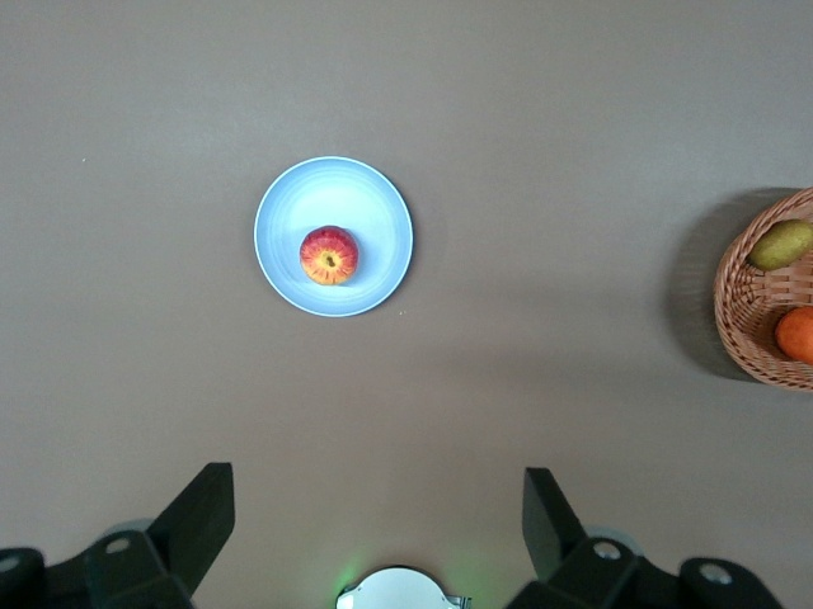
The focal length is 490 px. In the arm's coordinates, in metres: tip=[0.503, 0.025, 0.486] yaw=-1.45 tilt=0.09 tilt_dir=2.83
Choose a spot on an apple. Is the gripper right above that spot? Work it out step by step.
Apple: at (328, 254)
Spot straight below the gripper: (416, 295)
Gap right in the image ≈ -0.101 m
Gap up in the image ≈ 0.060 m
Image right, in the arm's axes = (cos(yaw), sin(yaw)) = (cos(-1.45), sin(-1.45)) = (0.121, -0.993)
Image up, in the arm's axes = (-sin(yaw), cos(yaw)) = (0.993, 0.121)
Move = gap right * image right + gap up * image up = -0.101 * (0.121, -0.993) + 0.060 * (0.993, 0.121) = (0.047, 0.108) m
Target = tip + move = (0.503, 0.025) + (0.047, 0.108) = (0.550, 0.133) m
Length of the move = sqrt(0.047^2 + 0.108^2) = 0.118 m
Lined up (within 0.02 m)? 0.118 >= 0.02, so no
